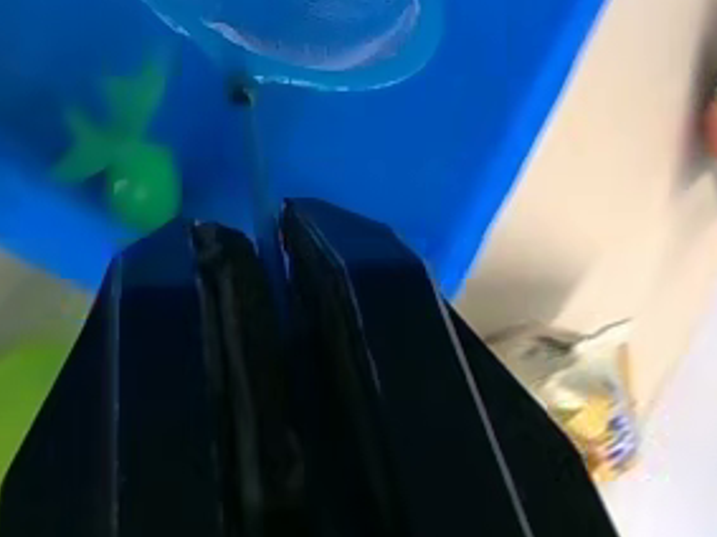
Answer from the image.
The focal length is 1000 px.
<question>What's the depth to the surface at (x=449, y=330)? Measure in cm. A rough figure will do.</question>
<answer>7 cm.</answer>
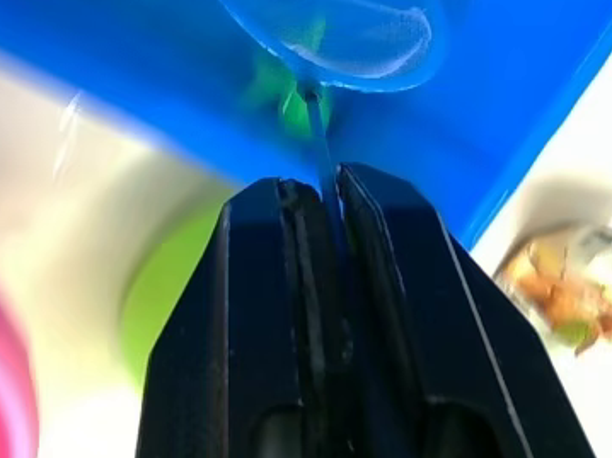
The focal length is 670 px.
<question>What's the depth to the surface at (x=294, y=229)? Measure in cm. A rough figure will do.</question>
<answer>8 cm.</answer>
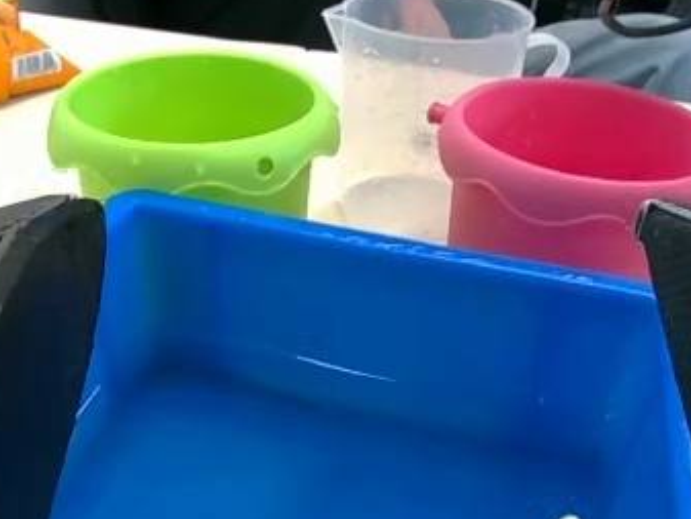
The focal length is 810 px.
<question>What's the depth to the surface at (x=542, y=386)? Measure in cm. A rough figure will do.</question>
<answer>26 cm.</answer>
